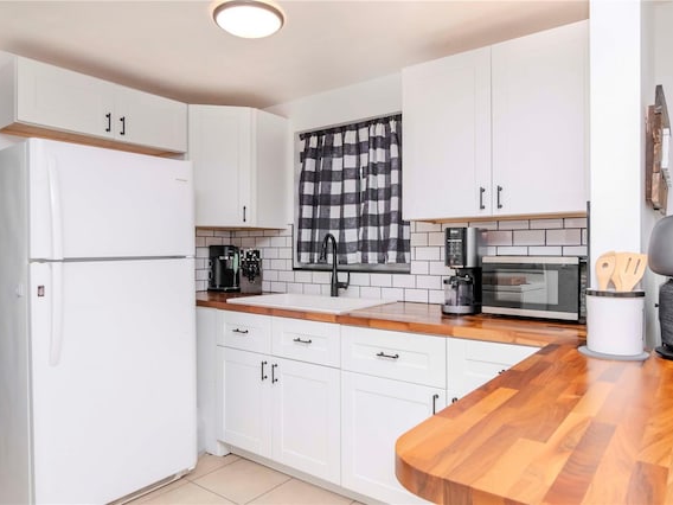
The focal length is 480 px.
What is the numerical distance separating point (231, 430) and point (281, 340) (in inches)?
27.5

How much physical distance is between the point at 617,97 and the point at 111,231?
2.11m

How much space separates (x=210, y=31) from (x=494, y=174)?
1.53 m

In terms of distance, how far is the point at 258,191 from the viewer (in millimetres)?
3244

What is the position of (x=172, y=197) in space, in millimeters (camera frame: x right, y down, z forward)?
(-853, -287, 2544)

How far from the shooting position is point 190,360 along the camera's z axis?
8.70ft

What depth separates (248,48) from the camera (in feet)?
8.40

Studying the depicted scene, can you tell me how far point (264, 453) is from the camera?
8.73 feet

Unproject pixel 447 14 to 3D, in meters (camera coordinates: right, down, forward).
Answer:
(0.50, -1.07, 2.17)

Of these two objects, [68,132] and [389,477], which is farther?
[68,132]

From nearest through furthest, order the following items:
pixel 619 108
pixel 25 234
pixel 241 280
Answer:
pixel 619 108
pixel 25 234
pixel 241 280

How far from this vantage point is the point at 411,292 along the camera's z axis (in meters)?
2.89

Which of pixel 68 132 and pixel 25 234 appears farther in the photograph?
pixel 68 132

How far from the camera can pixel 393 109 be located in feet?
9.62

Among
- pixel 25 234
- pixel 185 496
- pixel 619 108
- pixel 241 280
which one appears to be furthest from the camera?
pixel 241 280

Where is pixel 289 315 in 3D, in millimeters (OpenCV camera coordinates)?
(-242, 329, 2521)

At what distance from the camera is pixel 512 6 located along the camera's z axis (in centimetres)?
209

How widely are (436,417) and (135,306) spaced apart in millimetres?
1944

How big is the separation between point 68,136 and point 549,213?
2.55 m

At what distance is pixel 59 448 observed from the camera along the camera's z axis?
212 cm

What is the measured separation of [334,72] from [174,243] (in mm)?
1379

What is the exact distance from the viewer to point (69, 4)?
2.11 meters

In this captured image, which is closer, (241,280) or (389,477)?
(389,477)
